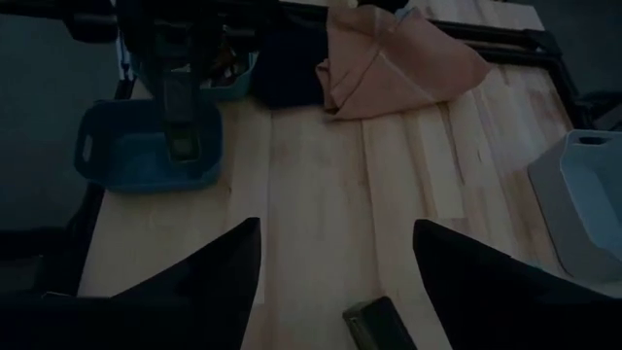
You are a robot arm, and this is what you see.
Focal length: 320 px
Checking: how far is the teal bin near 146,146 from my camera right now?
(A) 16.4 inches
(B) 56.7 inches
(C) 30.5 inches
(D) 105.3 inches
A
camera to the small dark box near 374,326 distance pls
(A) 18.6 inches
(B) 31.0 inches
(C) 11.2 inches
C
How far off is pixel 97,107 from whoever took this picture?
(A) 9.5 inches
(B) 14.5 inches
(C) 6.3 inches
B
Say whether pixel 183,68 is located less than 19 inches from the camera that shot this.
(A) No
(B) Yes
B
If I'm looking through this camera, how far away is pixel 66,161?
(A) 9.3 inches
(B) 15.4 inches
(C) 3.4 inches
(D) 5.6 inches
B
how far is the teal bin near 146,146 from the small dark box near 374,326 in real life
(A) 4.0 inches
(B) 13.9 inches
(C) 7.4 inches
B
